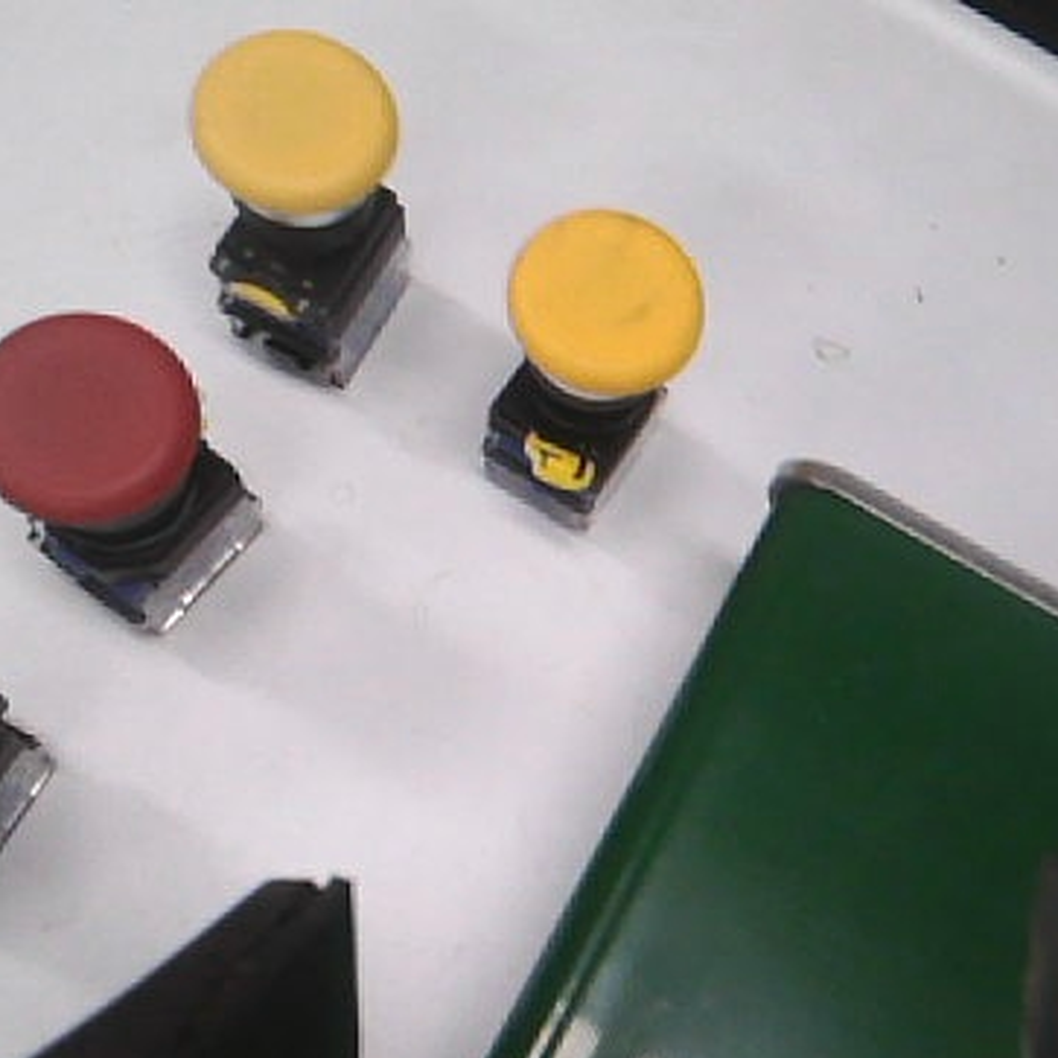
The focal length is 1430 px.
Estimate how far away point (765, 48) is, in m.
0.385
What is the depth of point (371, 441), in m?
0.333
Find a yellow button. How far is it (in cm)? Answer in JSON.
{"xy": [604, 284], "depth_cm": 27.3}
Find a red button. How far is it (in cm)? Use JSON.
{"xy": [80, 400], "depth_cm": 24.7}
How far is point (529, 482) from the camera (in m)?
0.319
